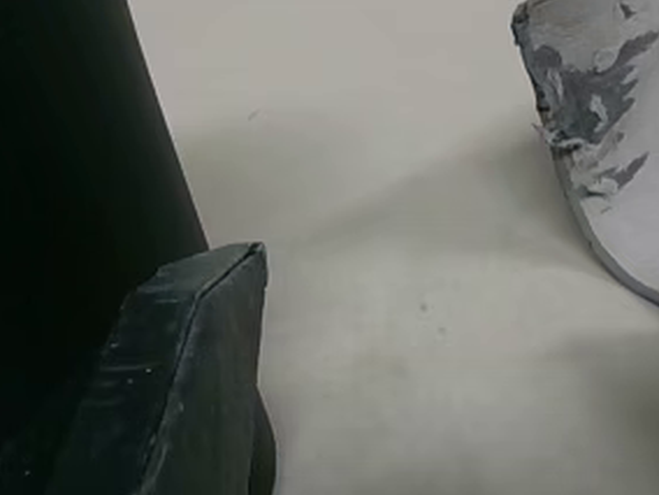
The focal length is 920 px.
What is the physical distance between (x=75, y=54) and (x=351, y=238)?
104 millimetres

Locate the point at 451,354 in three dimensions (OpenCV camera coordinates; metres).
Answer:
(0.021, 0.018, 0.157)

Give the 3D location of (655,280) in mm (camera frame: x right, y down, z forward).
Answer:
(55, 5, 151)

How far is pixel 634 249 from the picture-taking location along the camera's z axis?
0.511ft

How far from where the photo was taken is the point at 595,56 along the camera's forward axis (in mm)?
146

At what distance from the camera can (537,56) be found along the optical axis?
0.455ft

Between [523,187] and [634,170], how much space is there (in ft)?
0.096

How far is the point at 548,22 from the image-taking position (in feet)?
0.448

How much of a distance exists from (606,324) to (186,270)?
0.274 ft

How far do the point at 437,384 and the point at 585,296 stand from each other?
3.1cm

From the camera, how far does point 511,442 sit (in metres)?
0.139

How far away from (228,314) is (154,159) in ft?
0.086

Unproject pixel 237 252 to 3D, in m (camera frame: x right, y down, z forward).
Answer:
(-0.010, 0.000, 0.104)

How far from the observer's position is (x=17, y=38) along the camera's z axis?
8.5 cm

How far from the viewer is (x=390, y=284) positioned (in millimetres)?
175

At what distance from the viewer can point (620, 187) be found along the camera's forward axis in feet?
0.525

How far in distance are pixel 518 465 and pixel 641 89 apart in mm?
68

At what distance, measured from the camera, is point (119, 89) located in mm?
99
